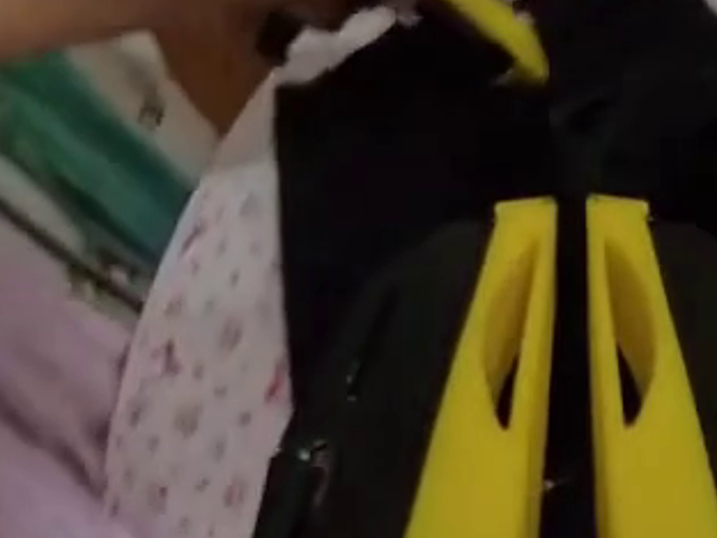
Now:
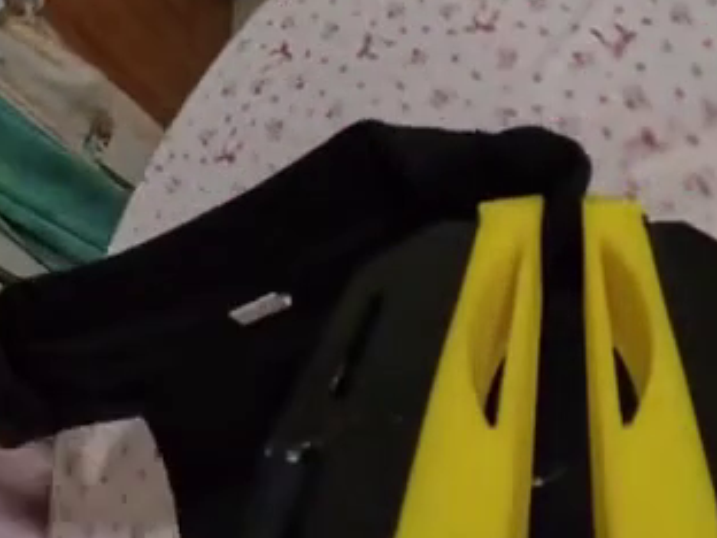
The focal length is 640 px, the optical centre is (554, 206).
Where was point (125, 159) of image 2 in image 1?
[172, 144]
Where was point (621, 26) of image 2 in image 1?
out of view
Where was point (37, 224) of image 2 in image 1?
[86, 186]
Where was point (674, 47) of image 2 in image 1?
out of view
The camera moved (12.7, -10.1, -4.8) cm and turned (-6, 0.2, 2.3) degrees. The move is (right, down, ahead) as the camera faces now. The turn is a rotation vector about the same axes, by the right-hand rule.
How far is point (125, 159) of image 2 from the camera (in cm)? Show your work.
Same point in image 1: (172, 144)
Lens distortion: too large to triangulate
Estimated depth ≈ 113.5 cm
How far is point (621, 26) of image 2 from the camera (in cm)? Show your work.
Same point in image 1: out of view, so can't triangulate
Estimated depth ≈ 50.1 cm
